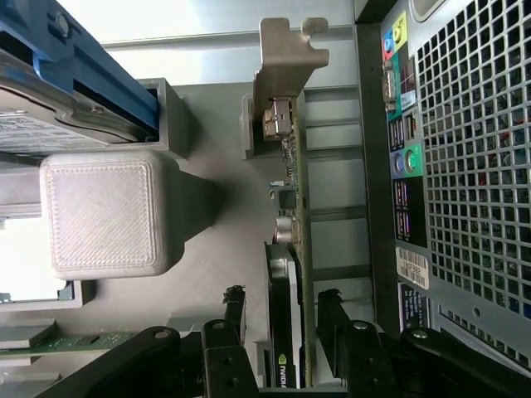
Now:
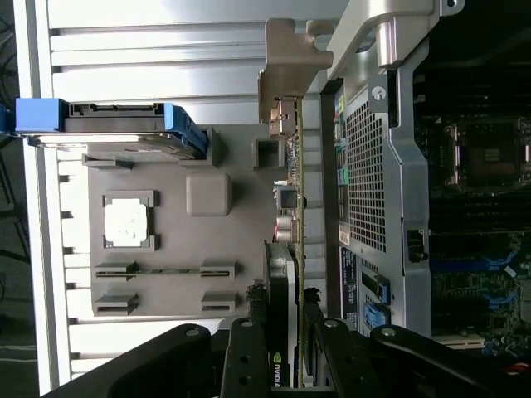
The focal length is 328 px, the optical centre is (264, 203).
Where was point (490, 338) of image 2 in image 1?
out of view
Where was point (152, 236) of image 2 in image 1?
[77, 281]
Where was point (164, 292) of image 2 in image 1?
hidden
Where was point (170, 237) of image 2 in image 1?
[111, 280]
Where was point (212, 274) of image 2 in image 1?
hidden
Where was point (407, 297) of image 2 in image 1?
out of view
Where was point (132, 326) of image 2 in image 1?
out of view
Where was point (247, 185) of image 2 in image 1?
[237, 185]
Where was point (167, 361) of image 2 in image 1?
on the gripper
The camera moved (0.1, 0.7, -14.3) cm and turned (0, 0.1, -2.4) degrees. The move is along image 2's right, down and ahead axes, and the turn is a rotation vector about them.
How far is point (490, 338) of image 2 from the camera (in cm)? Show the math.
Same point in image 1: out of view, so can't triangulate
Depth ≈ 35.1 cm
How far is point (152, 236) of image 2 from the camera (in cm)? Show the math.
Same point in image 1: (77, 281)
Lens distortion: small
With the camera's turn undone = (77, 281) rotated by (0, -0.1, 2.4) degrees = (73, 273)
Shift in x = 73 - 152 = -79 px
Pixels from centre = 73 - 264 = -191 px
Depth = (focal length × move right - pixels from centre × move ahead) / shift = (328 × 0.1 - (-191) × (-14.3)) / (-79) = (32.8 - 2731.3) / (-79) = -2698.5 / (-79) = 34.2 cm
